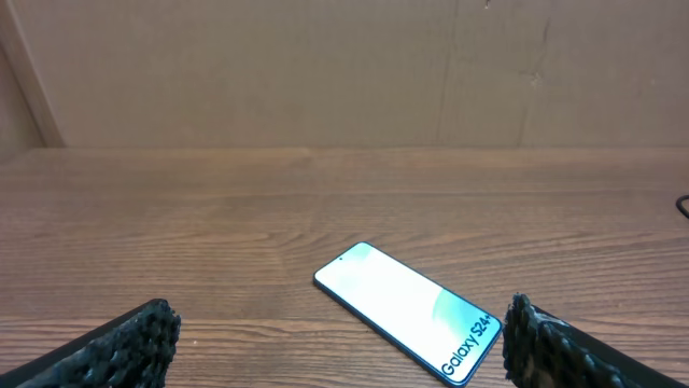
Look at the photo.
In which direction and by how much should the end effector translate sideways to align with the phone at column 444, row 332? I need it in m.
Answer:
0.079 m to the right.
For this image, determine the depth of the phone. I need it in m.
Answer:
0.279 m.
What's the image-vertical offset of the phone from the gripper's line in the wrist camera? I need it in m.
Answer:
0.149 m down.
